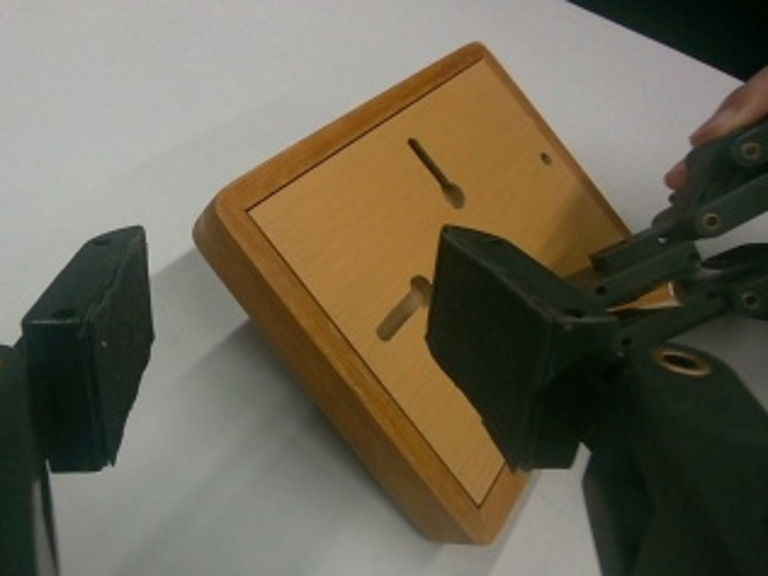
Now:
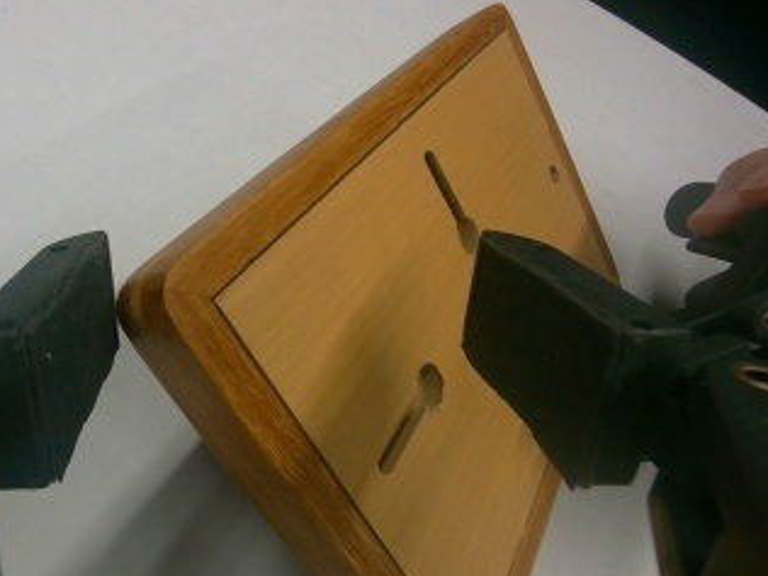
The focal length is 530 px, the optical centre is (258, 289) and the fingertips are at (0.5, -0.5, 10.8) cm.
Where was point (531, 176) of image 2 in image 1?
[520, 159]
